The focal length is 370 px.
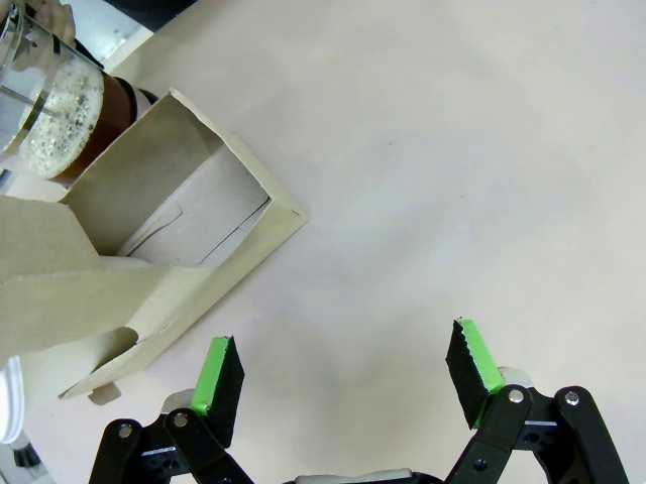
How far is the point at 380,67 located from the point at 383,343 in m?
0.196

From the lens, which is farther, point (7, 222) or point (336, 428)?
point (336, 428)

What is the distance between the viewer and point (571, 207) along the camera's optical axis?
0.721ft

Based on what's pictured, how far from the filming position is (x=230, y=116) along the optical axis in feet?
0.847

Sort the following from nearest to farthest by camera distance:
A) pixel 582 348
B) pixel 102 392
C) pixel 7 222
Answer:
pixel 7 222 < pixel 582 348 < pixel 102 392

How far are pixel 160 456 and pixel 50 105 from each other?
0.187 metres

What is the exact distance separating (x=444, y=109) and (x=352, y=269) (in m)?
0.130

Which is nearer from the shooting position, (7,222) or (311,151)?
(7,222)

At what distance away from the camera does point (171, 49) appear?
0.272 m

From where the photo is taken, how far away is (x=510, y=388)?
0.281ft

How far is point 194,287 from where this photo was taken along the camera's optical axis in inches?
7.63

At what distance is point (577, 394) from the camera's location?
0.079 metres

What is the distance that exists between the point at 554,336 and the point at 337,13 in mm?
295

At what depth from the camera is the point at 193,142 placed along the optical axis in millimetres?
225

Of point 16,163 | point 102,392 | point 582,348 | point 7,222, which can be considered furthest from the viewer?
point 102,392

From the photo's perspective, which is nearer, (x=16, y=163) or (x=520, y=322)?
(x=16, y=163)

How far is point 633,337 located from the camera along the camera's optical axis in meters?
0.205

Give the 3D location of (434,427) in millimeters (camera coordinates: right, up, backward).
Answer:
(77, -124, -223)

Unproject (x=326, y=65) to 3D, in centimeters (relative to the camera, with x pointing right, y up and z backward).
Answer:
(0.3, 13.6, -25.1)

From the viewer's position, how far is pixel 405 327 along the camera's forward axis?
23.1 centimetres

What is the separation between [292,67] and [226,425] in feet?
0.804

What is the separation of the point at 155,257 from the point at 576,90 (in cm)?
35.7

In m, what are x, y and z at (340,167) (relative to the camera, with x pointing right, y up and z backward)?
(0.012, 0.054, -0.244)
